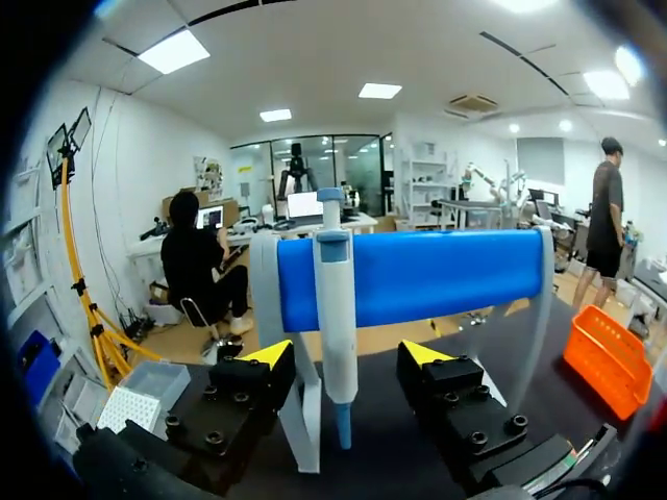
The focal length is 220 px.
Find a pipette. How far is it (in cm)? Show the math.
Location: (336, 302)
Endpoints: (318, 319), (355, 317)
Apparent size = √((355 − 318)² + (319 − 317)²) = 37 px
Physical size ≈ 2.3 cm
Distance from the camera = focal length × physical size ÷ apparent size = 220 × 2.3 ÷ 37 = 13.7 cm
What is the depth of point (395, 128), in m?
4.086
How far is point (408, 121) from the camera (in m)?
3.882
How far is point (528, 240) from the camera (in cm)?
16.5
